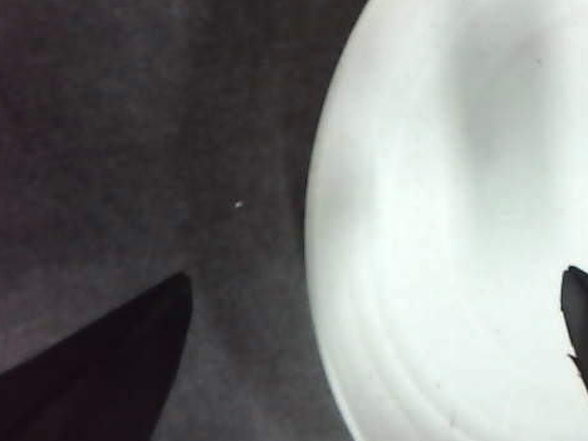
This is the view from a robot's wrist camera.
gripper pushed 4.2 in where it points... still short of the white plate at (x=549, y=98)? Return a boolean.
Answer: false
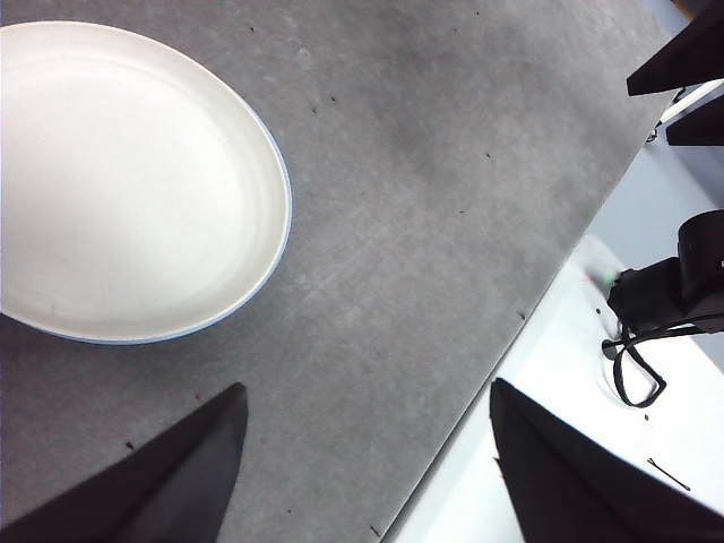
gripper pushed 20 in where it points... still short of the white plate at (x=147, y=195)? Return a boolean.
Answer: false
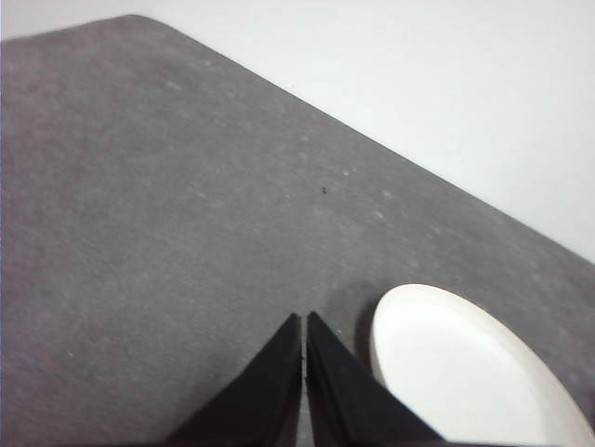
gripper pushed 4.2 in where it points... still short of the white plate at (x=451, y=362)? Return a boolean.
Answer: true
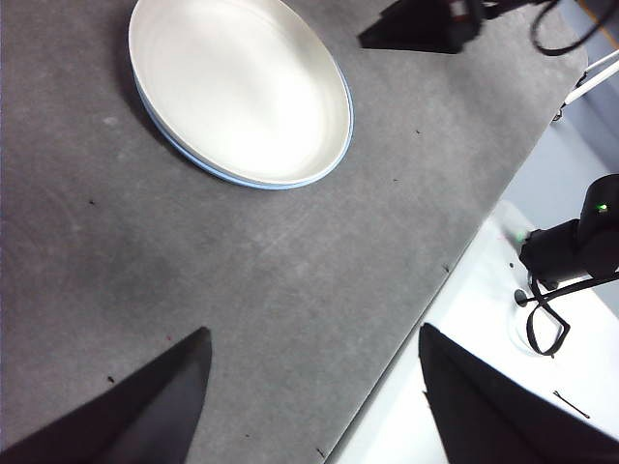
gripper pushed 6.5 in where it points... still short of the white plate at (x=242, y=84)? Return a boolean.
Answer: true
